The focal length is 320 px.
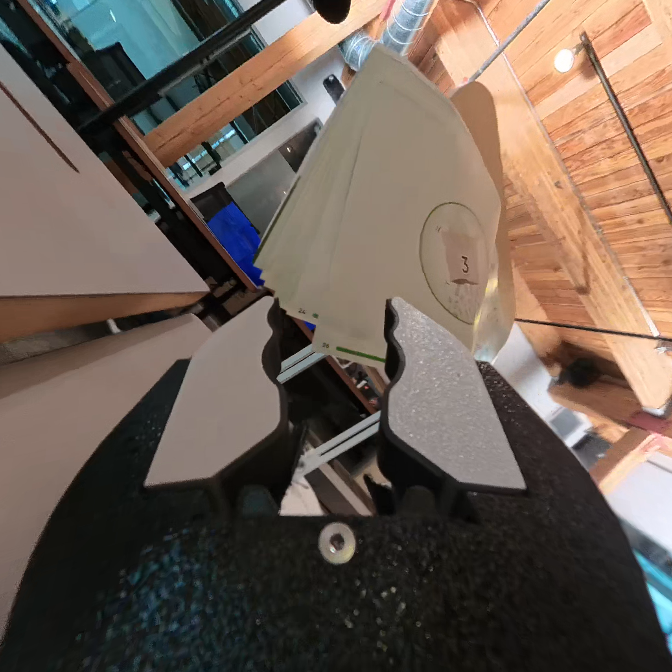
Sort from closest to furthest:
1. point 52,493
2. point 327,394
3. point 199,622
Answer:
point 199,622 < point 52,493 < point 327,394

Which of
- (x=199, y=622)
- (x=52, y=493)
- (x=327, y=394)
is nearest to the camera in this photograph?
(x=199, y=622)

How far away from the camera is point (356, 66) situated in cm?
270.6

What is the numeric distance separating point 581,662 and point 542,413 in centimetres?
559.2

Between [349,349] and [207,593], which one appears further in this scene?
[349,349]

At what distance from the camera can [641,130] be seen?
2129 mm

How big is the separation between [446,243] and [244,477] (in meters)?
0.194

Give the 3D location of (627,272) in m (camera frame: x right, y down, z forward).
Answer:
(2.705, -0.594, 2.938)

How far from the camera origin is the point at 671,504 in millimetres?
3844

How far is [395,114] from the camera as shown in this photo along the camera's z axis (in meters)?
0.202

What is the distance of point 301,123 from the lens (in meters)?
3.494

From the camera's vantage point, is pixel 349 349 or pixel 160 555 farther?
pixel 349 349

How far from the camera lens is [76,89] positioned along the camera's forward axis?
1532 millimetres

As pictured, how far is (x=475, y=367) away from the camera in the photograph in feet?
0.299

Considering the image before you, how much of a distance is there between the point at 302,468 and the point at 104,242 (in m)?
0.295

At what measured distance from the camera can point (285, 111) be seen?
3577 mm

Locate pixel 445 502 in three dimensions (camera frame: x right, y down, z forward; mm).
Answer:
(22, 34, 66)

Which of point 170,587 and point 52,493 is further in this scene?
point 52,493

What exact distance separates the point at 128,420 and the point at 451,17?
3.536m

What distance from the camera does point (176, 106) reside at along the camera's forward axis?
380.3 cm

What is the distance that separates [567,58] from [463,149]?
2.795m

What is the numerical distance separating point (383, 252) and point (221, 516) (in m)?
0.158

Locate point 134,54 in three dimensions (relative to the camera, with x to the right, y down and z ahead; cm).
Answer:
(-229.6, -320.6, 345.2)
